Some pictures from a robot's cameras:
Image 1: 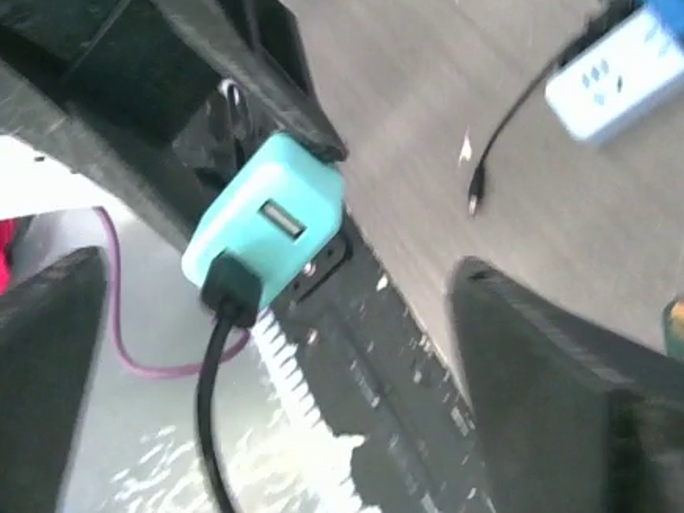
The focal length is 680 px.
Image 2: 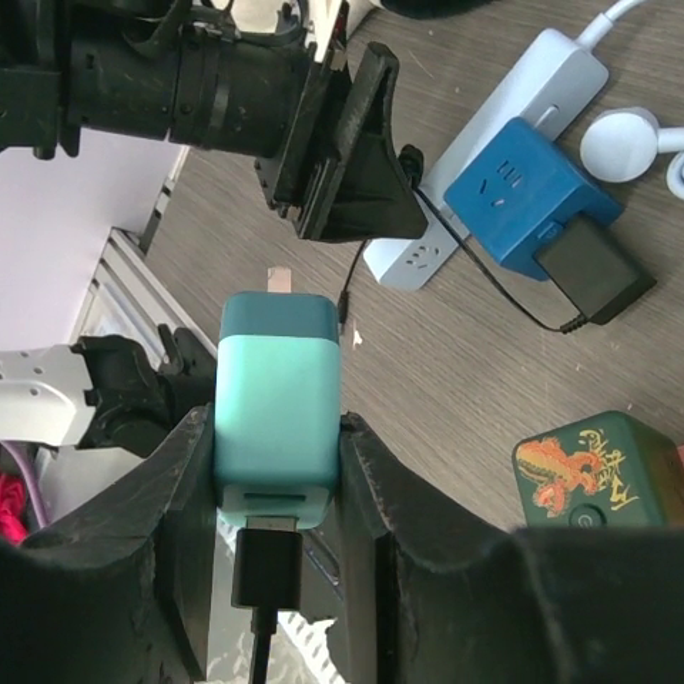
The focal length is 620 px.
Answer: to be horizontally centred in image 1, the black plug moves right.
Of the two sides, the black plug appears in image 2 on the right.
